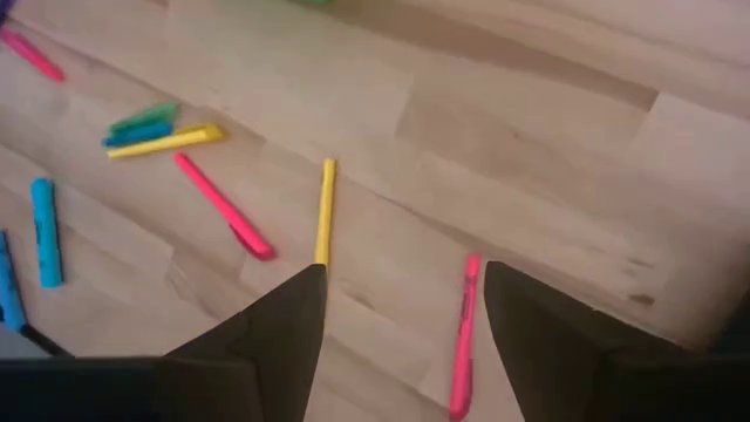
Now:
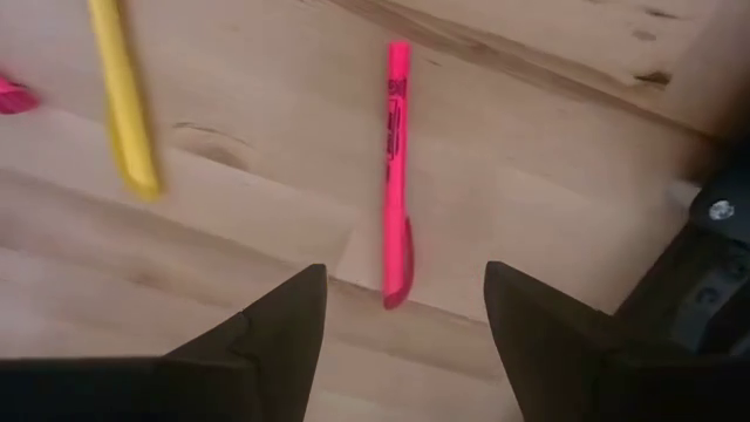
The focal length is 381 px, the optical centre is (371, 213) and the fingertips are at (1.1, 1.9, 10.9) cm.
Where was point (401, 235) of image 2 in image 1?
[465, 371]
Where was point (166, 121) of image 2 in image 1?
[337, 276]
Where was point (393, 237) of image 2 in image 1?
[459, 371]
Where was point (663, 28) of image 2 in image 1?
[642, 271]
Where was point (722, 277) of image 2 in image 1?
out of view
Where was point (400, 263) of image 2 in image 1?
[463, 391]
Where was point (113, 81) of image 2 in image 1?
[318, 254]
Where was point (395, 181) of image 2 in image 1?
[464, 334]
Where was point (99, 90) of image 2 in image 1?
[307, 255]
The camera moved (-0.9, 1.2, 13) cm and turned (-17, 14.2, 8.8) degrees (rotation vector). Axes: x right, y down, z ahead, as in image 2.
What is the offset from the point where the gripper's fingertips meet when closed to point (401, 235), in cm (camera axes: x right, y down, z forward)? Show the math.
Same point in image 1: (465, 371)
Lens distortion: small, but there's too little parallax to triangulate reliably
Depth by eye: about 19.7 cm
Right of the camera = (x - centre x) * depth / focal length = (401 - 371) * 19.7 / 381 = 1.6 cm
Down from the camera = (y - centre y) * depth / focal length = (235 - 213) * 19.7 / 381 = 1.1 cm
From the fingertips = (right, down, depth) - fingertips = (1.6, 1.1, 19.7) - (1.1, 1.9, 10.9) = (0.5, -0.8, 8.8) cm
Between the fingers? no
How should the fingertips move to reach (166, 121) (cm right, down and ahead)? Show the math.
Same point in image 1: (337, 276)
Lens distortion: small
Corrected for the turn = (337, 276) rotated by (17, -14.2, -8.8) degrees = (240, 175)
Disparity in x = 240 - 166 = 74 px
Pixels from centre = 240 - 371 = -131 px
Depth = (focal length * move right - pixels from centre * move ahead) / disparity = (381 * (-0.9) - (-131) * 13) / 74 = (-342.9 - (-1703)) / 74 = 1360.1 / 74 = 18.4 cm
Right of the camera = (x - centre x) * depth / focal length = (166 - 371) * 18.4 / 381 = -9.9 cm
Down from the camera = (y - centre y) * depth / focal length = (121 - 213) * 18.4 / 381 = -4.4 cm
From the fingertips = (right, down, depth) - fingertips = (-9.9, -4.4, 18.4) - (1.1, 1.9, 10.9) = (-11.0, -6.3, 7.5) cm
Between the fingers? no
